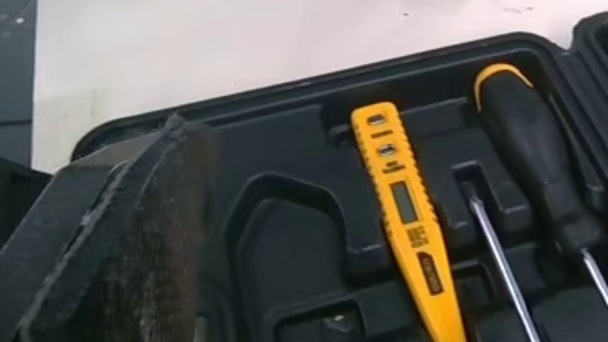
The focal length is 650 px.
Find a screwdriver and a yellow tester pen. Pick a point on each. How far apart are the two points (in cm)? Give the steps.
Screwdriver: at (521, 124), depth ≈ 23.5 cm
Yellow tester pen: at (410, 223), depth ≈ 21.8 cm
Difference across the image ≈ 5.2 cm
Depth difference = 23.5 - 21.8 = 1.7 cm
Straight-line distance = √(difference across the image² + depth difference²) = √(5.2² + 1.7²) = 5.5 cm
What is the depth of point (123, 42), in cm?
30.2
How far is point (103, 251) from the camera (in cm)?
6.1
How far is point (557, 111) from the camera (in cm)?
24.4
